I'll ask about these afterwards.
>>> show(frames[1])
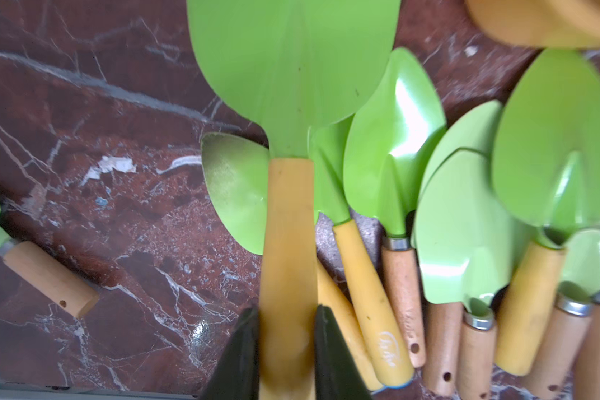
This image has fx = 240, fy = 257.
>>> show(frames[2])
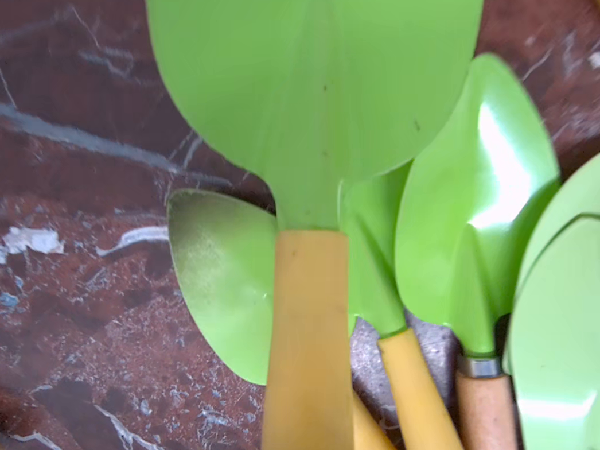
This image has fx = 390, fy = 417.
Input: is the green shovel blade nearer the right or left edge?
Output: Right
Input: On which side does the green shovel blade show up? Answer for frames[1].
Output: Right
